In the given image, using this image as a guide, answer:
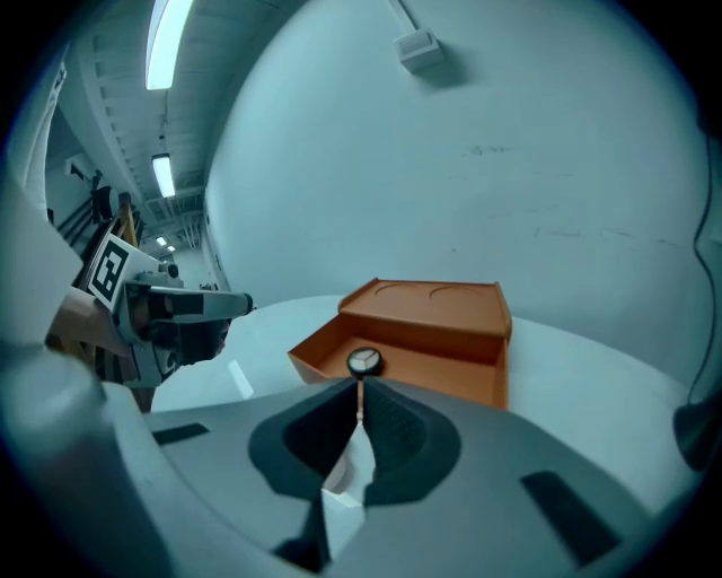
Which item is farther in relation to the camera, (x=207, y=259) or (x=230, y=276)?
(x=207, y=259)

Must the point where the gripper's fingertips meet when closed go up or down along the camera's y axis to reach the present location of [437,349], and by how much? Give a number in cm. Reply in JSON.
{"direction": "down", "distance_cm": 2.7}

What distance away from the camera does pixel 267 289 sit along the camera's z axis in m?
1.102

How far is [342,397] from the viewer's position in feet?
0.286

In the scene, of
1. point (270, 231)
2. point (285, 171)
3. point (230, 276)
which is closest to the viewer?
point (285, 171)

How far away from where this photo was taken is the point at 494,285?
247mm

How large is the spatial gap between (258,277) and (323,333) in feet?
3.791

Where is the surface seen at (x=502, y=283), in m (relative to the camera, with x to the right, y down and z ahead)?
(0.275, -0.013, 0.280)

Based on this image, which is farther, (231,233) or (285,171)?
(231,233)

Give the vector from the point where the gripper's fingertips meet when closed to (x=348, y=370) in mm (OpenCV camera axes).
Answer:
(-14, 62, 124)

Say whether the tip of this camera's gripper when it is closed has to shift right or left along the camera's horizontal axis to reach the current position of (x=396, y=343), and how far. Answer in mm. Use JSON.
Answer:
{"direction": "right", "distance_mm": 59}

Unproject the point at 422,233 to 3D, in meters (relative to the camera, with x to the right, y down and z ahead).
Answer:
(0.131, -0.126, 0.351)

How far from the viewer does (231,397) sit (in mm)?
203

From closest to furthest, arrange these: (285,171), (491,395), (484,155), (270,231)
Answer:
(491,395), (484,155), (285,171), (270,231)

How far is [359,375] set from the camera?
0.206 metres

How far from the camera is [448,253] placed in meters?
0.331

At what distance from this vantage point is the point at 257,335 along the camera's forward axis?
1.240ft

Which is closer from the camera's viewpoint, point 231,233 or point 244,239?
point 244,239

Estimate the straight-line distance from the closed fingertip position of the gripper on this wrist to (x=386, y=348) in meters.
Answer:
0.165

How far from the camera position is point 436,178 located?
289mm

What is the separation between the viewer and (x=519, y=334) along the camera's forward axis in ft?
0.731

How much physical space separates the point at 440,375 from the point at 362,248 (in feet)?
1.211

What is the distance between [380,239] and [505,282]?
0.299 metres

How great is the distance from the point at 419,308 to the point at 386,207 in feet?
0.874

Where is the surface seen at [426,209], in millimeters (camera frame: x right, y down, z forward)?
(135, -170, 325)

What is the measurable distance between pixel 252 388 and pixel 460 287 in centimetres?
38.9

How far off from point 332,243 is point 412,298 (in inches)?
14.19
